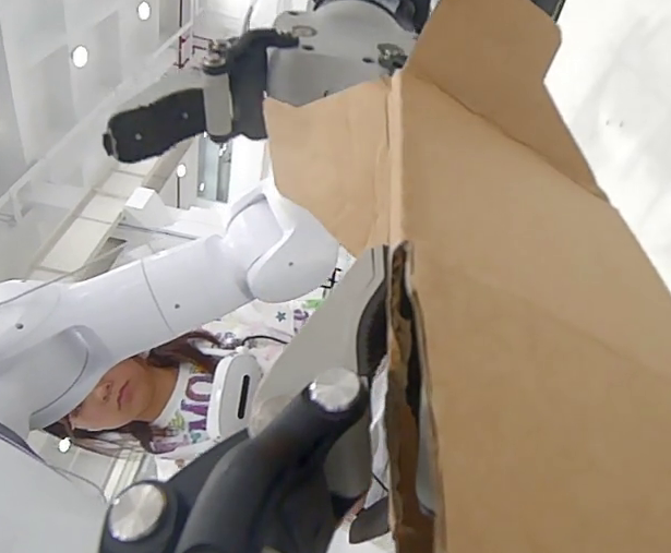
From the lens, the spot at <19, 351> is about 50.9 cm away.
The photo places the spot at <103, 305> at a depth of 53.1 cm.
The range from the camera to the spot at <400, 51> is 20.8 cm.
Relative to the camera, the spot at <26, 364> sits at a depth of 51.5 cm.
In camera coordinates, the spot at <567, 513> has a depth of 6.2 cm.
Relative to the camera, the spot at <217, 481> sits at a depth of 7.5 cm.
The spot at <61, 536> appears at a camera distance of 40.3 cm.
